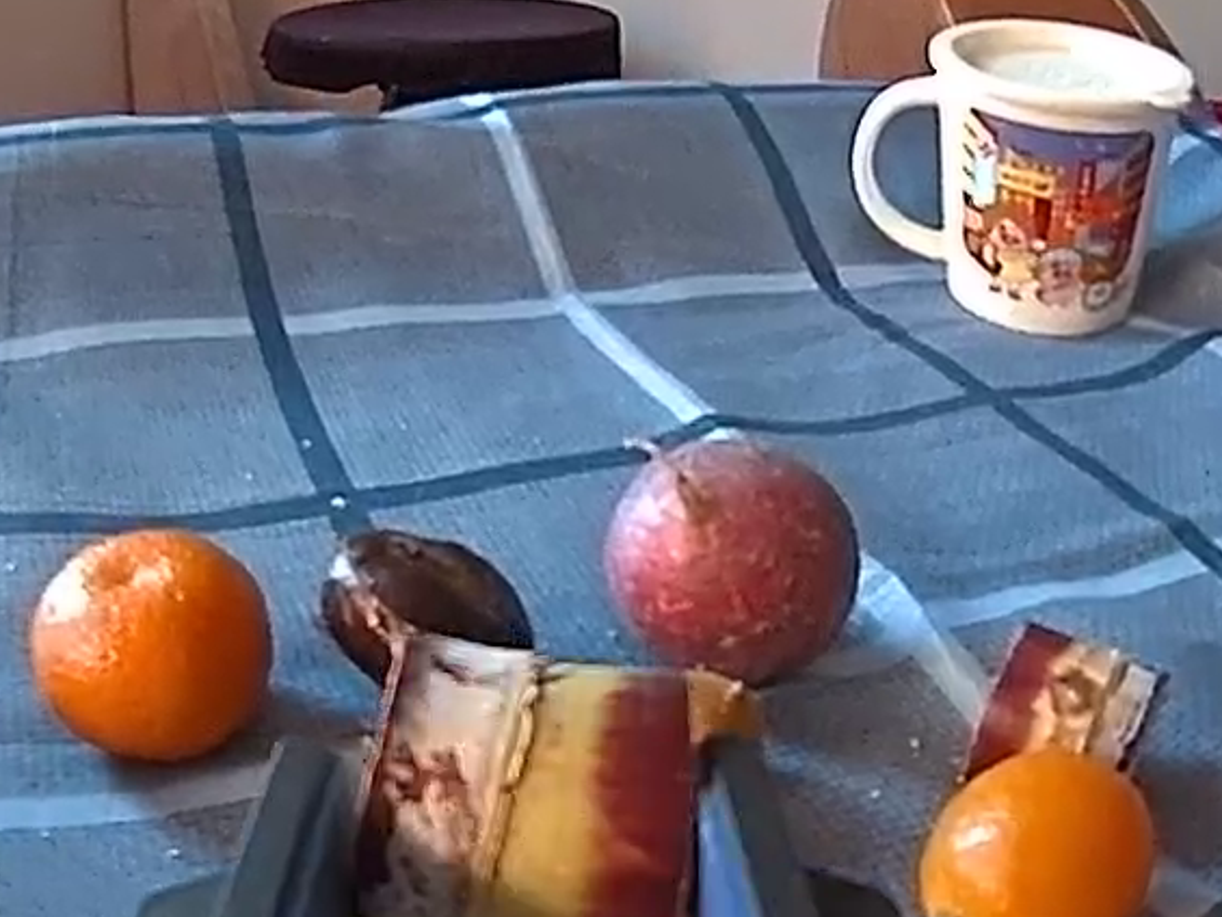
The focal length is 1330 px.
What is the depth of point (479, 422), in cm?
37.6
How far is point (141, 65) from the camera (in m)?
2.364
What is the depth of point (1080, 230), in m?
0.427
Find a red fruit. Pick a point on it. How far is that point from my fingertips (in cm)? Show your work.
Where the fingertips would meet: at (511, 784), depth ≈ 13.1 cm
Red fruit: at (725, 556), depth ≈ 24.7 cm
Forward = object depth - fingertip depth = 24.7 - 13.1 = 11.6 cm
Right of the fingertips ≈ 4.0 cm
Down from the fingertips ≈ -1.3 cm
Straight-line distance = sqrt(forward^2 + right^2 + down^2) = sqrt(11.6^2 + 4.0^2 + (-1.3)^2) = 12.3 cm
